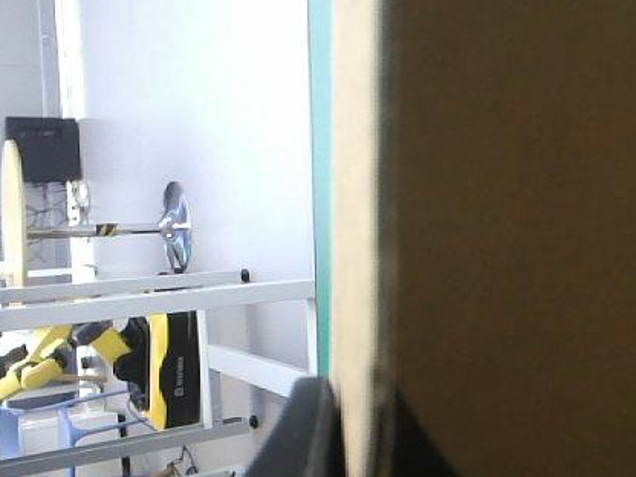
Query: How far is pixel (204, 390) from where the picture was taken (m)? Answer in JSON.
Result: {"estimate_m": 3.25}
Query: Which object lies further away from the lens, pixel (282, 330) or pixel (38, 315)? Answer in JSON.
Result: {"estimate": "pixel (282, 330)"}
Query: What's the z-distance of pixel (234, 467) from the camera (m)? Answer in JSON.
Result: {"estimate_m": 3.15}
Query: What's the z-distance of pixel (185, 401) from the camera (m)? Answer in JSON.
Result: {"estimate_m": 3.34}
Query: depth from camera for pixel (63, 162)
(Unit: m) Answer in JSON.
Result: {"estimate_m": 4.98}
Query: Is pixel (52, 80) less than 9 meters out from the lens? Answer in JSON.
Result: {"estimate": true}
